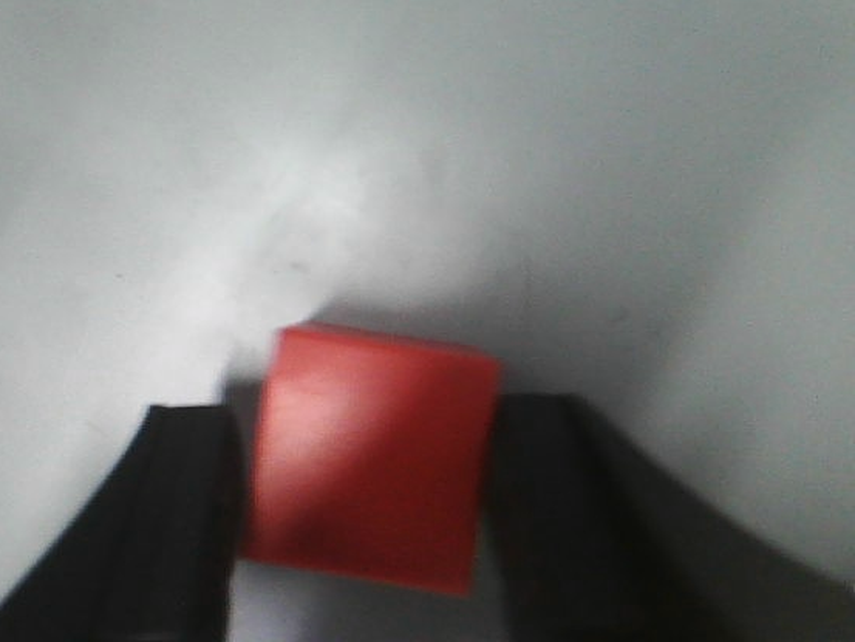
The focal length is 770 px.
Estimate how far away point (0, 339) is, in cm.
15.5
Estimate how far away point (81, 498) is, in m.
0.15
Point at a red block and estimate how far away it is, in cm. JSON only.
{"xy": [376, 421], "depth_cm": 11.0}
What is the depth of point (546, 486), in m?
0.09
